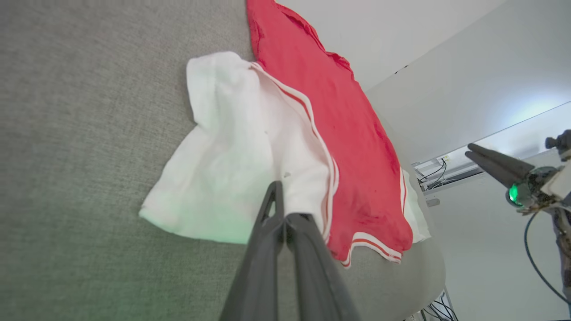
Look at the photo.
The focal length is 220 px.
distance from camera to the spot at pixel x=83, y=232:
97 mm
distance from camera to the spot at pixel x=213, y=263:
132 mm
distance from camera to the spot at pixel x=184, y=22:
167 mm
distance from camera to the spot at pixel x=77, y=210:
97 mm
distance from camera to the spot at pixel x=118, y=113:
117 mm
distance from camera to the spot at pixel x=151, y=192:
117 mm
